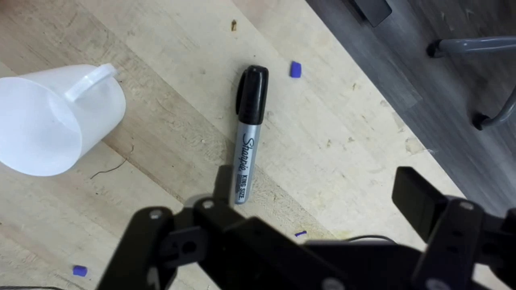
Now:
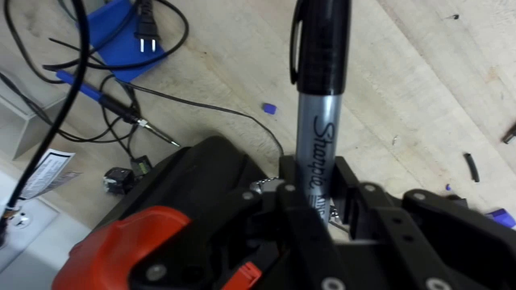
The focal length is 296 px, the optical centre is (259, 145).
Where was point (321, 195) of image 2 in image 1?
moved
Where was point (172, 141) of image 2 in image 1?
out of view
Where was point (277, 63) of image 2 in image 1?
[78, 230]
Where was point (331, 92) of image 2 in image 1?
moved
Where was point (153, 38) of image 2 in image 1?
out of view
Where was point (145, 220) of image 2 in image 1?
out of view
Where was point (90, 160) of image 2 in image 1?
out of view
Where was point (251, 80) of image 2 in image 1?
[55, 246]
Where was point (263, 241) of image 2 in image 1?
on the gripper
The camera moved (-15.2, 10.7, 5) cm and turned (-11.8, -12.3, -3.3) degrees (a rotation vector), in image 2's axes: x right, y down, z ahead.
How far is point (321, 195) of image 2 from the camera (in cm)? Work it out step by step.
In image 1: it moved, so can't triangulate
Estimated depth ≈ 15.9 cm
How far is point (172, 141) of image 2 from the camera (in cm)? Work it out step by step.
In image 1: out of view, so can't triangulate
Estimated depth ≈ 42.9 cm
